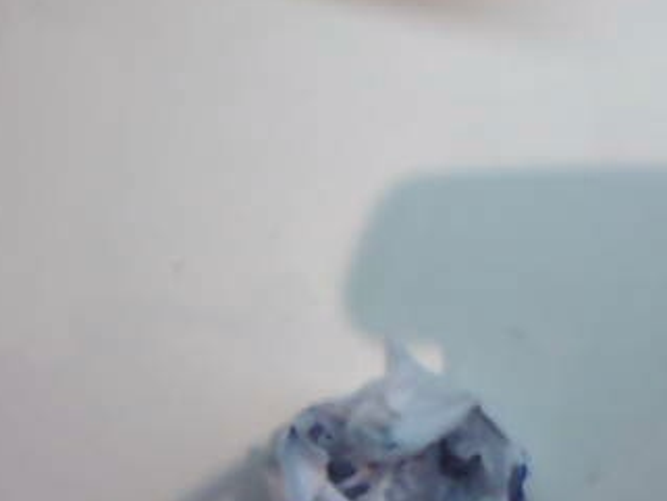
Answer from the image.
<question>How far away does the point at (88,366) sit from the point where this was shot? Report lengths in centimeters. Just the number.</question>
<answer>15.4</answer>
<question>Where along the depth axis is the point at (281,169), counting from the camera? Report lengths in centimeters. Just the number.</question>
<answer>15.1</answer>
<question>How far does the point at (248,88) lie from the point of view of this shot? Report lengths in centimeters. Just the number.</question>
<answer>15.5</answer>
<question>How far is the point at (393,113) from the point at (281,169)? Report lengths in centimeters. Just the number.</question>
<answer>2.0</answer>
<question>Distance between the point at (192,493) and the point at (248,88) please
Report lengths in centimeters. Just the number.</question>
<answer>6.3</answer>
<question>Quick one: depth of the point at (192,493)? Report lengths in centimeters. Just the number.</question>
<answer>14.6</answer>
